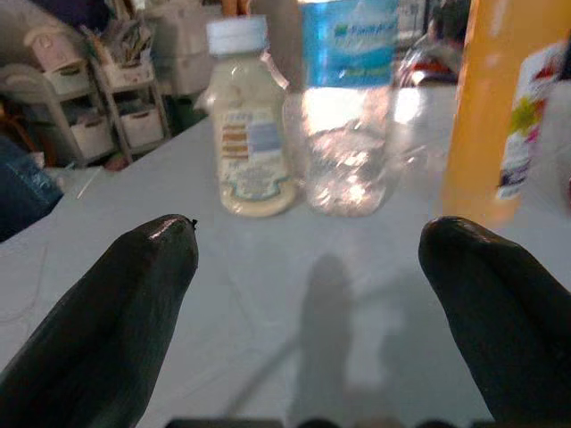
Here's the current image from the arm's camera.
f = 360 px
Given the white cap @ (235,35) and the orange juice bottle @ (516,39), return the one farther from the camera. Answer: The white cap.
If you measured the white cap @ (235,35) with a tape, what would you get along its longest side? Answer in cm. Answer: 3.9cm.
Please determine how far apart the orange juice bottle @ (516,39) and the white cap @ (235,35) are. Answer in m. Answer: 0.164m.
